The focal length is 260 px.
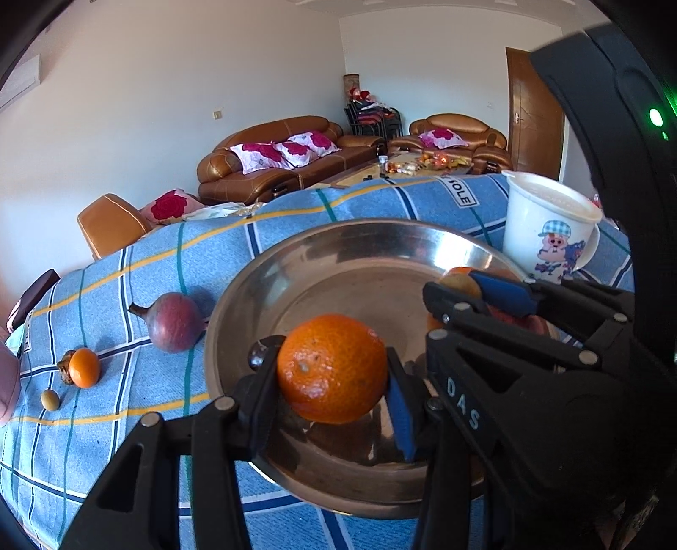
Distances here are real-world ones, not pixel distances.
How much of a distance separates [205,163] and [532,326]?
261.6 cm

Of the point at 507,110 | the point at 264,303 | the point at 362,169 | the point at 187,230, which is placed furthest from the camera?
the point at 507,110

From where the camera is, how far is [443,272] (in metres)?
0.218

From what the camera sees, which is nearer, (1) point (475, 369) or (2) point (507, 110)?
(1) point (475, 369)

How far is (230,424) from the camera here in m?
0.068

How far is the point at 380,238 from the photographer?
23.3cm

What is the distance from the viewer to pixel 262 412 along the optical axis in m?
0.076

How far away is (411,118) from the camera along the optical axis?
320.6 centimetres

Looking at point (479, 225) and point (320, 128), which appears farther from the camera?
point (320, 128)

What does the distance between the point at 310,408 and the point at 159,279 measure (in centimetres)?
20.9

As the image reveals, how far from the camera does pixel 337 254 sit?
0.756 ft

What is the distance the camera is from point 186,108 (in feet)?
5.700

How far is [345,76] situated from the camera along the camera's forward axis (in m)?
3.207

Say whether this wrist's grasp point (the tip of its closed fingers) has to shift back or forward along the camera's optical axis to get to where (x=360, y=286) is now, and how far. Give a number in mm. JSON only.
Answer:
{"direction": "forward", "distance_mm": 89}

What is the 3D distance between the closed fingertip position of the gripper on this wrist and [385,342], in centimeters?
6.1

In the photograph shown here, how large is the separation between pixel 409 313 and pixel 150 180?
2.505 metres

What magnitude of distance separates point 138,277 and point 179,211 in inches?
64.82

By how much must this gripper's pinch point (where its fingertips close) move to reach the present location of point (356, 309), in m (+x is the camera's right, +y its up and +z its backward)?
(0.020, 0.019, -0.072)

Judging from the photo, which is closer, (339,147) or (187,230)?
(187,230)

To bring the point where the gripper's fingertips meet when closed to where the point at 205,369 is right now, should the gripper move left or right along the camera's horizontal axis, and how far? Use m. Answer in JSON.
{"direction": "left", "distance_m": 0.069}

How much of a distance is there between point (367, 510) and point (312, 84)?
4044mm

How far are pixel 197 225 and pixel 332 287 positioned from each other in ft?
0.494

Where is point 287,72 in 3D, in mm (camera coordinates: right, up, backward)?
(-554, 2797, -2429)

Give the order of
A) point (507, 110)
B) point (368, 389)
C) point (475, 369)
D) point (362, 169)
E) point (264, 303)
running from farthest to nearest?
point (507, 110), point (362, 169), point (264, 303), point (368, 389), point (475, 369)

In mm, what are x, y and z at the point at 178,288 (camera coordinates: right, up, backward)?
(-143, 1, -214)

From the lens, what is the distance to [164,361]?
7.23 inches

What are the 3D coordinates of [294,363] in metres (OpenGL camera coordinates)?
(-0.014, -0.028, -0.094)
